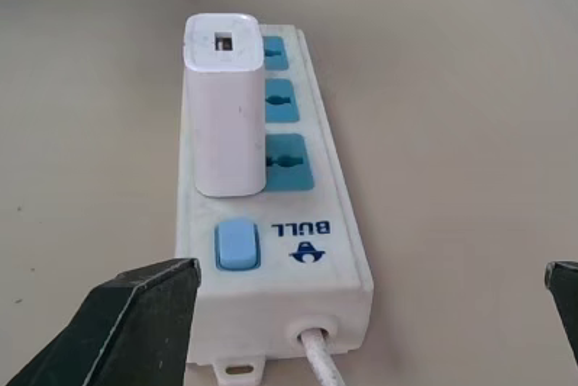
Measure the width of the pale blue switch at (x=235, y=235) from the image. Measure in centimeters.
1.3

Grasp planning: width of the white charger at (x=225, y=54)? Measure in centimeters.
2.2

wondering how long the white charger at (x=225, y=54) is
Measure in centimeters.
5.8

Based on this photo, what's the distance between the white charger at (x=225, y=54) and the pale blue switch at (x=235, y=235)? Measure in centimeters.
5.3

